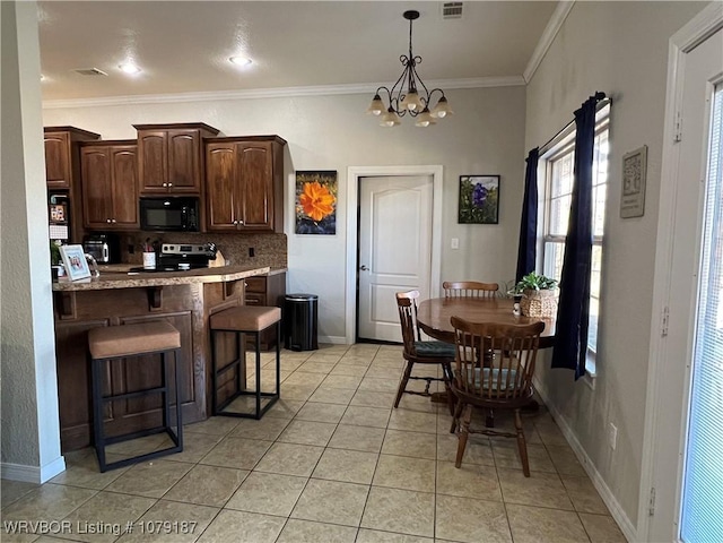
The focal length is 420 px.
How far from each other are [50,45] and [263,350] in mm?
3489

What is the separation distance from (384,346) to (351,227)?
1.46 m

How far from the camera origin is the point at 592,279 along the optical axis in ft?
8.05

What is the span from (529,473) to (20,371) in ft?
9.20

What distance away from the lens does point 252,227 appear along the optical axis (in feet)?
15.5

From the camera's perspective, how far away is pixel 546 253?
365cm

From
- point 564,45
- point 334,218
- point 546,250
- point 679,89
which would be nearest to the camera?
point 679,89

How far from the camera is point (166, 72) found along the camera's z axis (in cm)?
434

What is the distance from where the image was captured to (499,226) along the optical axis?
454 cm

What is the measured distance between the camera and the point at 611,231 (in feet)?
7.00

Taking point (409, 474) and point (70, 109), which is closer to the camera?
point (409, 474)

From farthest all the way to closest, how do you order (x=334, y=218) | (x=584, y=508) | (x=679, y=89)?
(x=334, y=218), (x=584, y=508), (x=679, y=89)

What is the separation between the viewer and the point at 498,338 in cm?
229

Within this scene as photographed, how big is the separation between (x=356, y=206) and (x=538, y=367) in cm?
256

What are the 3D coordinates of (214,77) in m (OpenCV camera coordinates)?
(-1.58, -2.08, 4.47)

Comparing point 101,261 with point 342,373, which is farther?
point 101,261

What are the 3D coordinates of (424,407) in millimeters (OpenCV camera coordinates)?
(488, 1060, 3238)

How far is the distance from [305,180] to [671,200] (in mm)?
3887

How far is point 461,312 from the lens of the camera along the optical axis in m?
3.02

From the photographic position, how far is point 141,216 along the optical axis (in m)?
4.90

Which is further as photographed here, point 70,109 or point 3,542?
point 70,109

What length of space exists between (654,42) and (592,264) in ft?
3.78

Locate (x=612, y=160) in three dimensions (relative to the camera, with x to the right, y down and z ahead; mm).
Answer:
(1290, -571, 2135)
